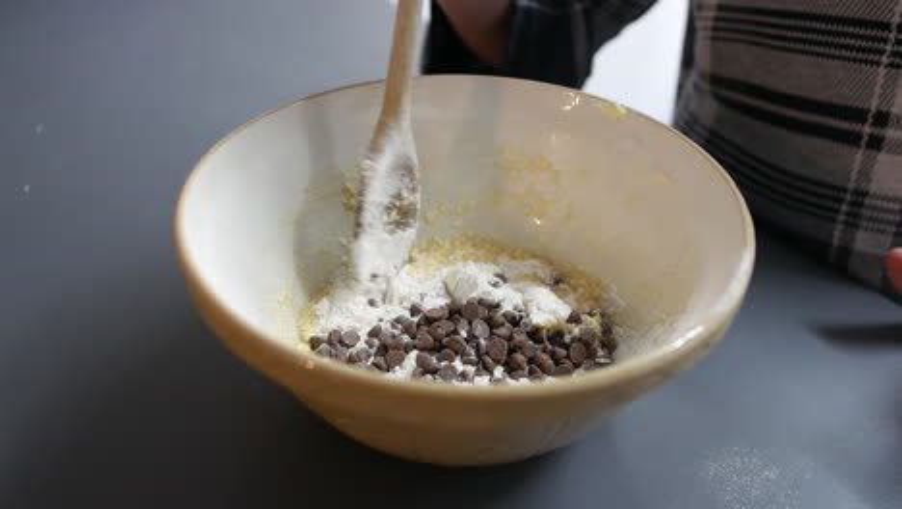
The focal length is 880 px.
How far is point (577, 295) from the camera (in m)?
0.480
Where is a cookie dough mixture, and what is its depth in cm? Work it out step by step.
Pixel: (469, 317)
Endpoints: (303, 321), (608, 321)
Size in pixels = 608 - 303 = 305 px
Actual size: about 15.8 cm
Depth = focal length * actual size / size in pixels = 880 * 15.8 / 305 = 45.6 cm
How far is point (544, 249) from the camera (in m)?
0.512
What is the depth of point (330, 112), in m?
0.466
